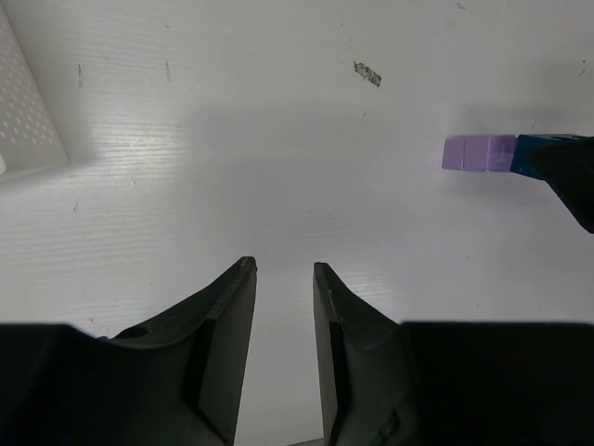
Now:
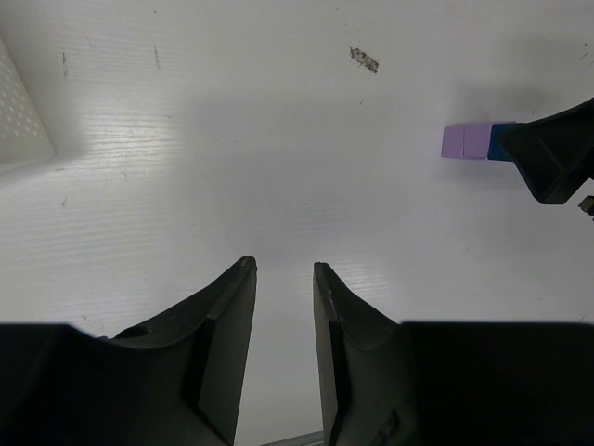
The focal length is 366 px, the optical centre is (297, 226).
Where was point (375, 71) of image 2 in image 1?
[378, 84]
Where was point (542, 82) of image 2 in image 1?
[542, 96]
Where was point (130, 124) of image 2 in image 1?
[140, 134]
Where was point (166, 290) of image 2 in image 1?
[171, 294]
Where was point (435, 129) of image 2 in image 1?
[436, 141]
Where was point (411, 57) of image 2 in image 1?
[413, 71]
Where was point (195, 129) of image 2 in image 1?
[203, 139]
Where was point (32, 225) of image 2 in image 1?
[44, 229]
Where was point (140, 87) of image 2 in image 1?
[151, 98]
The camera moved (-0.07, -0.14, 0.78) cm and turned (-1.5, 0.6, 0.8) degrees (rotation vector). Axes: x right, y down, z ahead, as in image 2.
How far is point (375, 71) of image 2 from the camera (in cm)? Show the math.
Same point in image 1: (378, 84)
Lens distortion: small
With the camera's turn undone = (378, 84) rotated by (1.5, -0.6, -0.8) degrees = (373, 72)
Parallax in x = 373 - 375 = -2 px, too small to triangulate
Depth: about 32.8 cm
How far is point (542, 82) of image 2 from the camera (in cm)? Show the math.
Same point in image 1: (542, 96)
Lens distortion: small
With the camera's turn undone = (542, 96) rotated by (1.5, -0.6, -0.8) degrees = (537, 83)
Parallax in x = 537 - 542 = -5 px, too small to triangulate
Depth: about 38.1 cm
